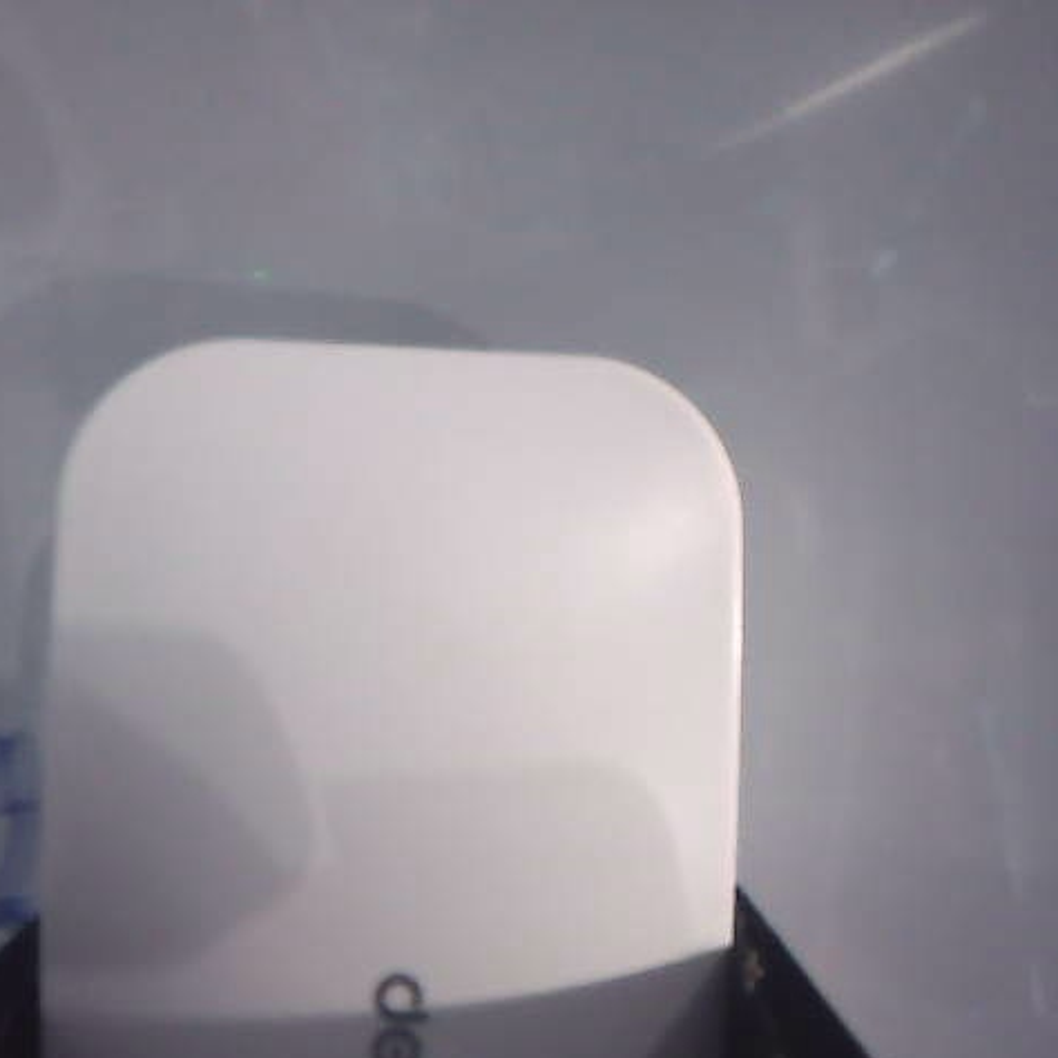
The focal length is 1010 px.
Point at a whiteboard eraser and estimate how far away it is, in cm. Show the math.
Location: (393, 693)
Edges: (48, 704), (737, 713)
Size in pixels = √((737 - 48)² + (713 - 704)²) = 689 px
Actual size ≈ 6.4 cm
Depth = focal length · actual size / size in pixels = 1010 · 6.4 / 689 = 9.4 cm
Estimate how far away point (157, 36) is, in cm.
13.9
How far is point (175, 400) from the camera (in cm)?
9.3
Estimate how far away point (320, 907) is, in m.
0.091
